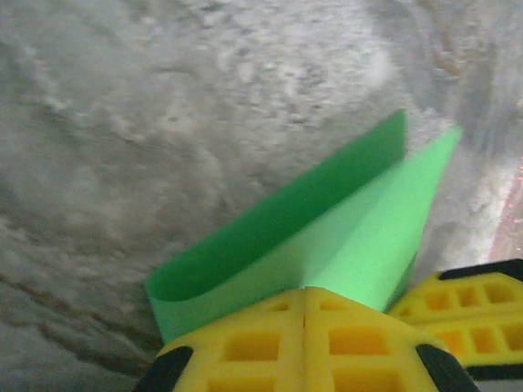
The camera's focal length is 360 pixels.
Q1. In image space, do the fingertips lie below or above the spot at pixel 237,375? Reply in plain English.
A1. In the photo, the fingertips are above the spot at pixel 237,375.

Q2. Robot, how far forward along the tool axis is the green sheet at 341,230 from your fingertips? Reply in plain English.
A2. Moving straight along its axis, the tool tip reaches the level of the green sheet at 341,230 after 1.8 centimeters.

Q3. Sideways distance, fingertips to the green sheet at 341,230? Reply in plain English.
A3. Seen from the wrist camera, the green sheet at 341,230 is offset from the fingertips by 1.2 centimeters to the right.

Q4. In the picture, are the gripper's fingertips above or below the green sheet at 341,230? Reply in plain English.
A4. The gripper's fingertips appear below the green sheet at 341,230 in the picture.

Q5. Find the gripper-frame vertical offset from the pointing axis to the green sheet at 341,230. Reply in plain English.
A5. The gripper's vertical error to the green sheet at 341,230, expressed in its own frame, is 1.2 centimeters up.

